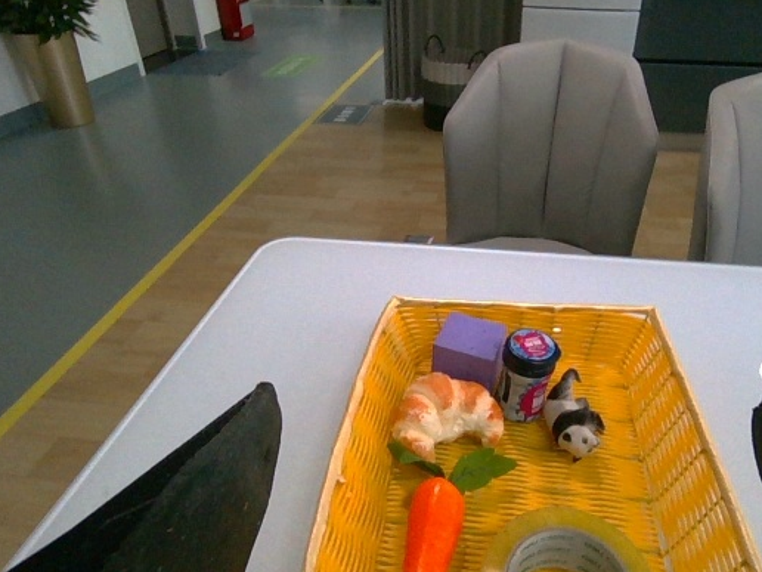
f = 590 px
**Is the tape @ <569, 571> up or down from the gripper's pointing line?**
Down.

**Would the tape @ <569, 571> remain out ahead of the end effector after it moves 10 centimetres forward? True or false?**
True.

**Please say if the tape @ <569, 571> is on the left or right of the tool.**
Right.

